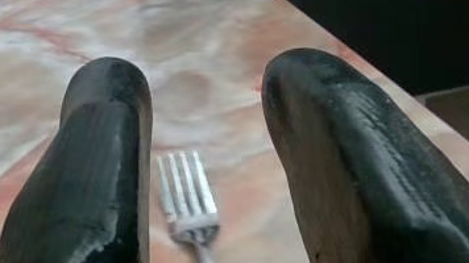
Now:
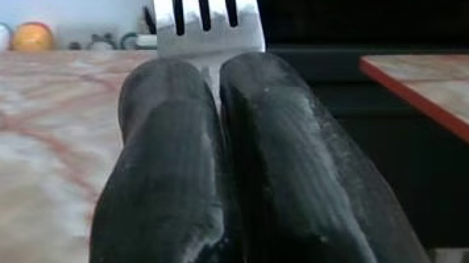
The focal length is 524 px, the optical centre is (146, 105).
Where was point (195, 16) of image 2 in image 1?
moved
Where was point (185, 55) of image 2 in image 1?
moved
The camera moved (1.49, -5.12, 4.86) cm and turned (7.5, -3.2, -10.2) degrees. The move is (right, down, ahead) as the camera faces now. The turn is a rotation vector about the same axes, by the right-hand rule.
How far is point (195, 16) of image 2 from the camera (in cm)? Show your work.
In image 1: it moved, so can't triangulate
Depth by eye ≈ 11.0 cm
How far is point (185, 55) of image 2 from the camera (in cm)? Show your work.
In image 1: it moved, so can't triangulate
Depth by eye ≈ 10.7 cm
